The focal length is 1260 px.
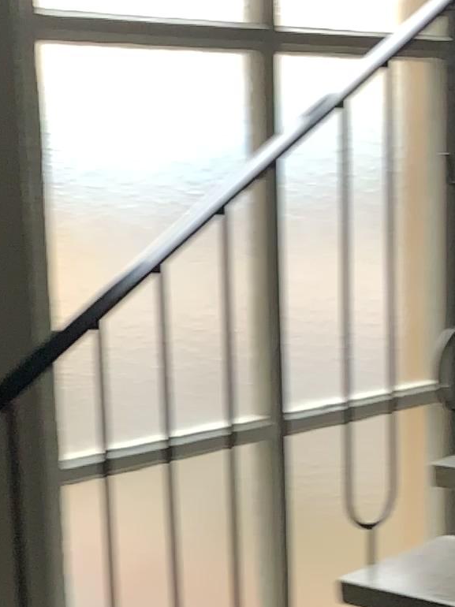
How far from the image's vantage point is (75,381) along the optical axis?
2412mm

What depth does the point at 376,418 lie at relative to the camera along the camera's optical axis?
3.34 meters

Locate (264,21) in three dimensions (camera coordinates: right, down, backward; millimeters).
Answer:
(76, -592, -2743)

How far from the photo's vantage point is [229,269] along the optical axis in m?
2.69

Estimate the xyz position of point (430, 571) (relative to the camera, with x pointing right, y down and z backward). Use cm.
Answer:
(38, 50, -234)

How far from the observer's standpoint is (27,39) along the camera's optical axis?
2080 millimetres

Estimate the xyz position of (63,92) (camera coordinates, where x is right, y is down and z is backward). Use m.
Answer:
(-0.31, -0.40, -2.44)

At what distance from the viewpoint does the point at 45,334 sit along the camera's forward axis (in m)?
2.00

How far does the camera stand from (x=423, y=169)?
3.37m

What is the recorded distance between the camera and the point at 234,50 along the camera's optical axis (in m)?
2.68

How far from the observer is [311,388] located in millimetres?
3071

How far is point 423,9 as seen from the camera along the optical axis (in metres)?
3.03
